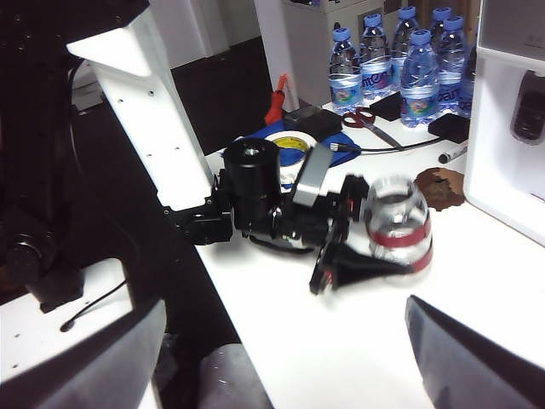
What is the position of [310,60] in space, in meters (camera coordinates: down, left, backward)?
(-0.781, -0.181, -2.128)

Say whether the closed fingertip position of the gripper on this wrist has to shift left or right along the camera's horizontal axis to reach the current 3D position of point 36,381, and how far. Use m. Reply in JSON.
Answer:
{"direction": "left", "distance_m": 0.034}

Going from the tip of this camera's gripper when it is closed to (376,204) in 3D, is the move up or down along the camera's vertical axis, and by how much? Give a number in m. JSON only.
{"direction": "up", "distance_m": 0.036}

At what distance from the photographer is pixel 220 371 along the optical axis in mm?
959

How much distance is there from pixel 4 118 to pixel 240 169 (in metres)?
0.230

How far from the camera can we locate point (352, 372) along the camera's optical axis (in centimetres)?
40.4

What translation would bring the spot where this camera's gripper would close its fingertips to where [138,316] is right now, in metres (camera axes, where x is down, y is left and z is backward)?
(-0.010, 0.024, 0.003)

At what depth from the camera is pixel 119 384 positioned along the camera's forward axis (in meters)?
0.084

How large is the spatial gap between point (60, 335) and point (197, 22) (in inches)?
132.99

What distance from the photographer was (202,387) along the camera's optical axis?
0.937m

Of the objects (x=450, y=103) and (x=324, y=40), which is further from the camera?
(x=324, y=40)

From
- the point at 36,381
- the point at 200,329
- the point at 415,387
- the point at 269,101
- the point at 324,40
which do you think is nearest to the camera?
the point at 36,381

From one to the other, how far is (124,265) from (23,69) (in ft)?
1.093

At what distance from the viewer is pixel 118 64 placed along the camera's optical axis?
32.9 cm

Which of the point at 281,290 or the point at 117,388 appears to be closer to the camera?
the point at 117,388

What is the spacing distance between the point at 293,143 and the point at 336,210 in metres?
0.310

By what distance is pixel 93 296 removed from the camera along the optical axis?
0.550m

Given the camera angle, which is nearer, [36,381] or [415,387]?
[36,381]

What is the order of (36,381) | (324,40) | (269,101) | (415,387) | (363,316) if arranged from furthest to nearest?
(269,101), (324,40), (363,316), (415,387), (36,381)

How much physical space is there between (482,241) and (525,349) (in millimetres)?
150

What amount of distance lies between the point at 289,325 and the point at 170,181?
218mm

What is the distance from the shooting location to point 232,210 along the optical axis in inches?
18.06

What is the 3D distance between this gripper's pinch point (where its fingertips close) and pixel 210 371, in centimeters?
96.2

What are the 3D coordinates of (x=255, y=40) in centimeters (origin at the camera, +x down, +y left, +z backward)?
(-155.4, 21.3, -370.7)

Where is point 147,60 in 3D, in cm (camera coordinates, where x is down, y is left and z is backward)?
(-12.3, 11.1, -33.4)

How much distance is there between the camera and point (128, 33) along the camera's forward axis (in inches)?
12.38

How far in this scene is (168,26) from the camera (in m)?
3.294
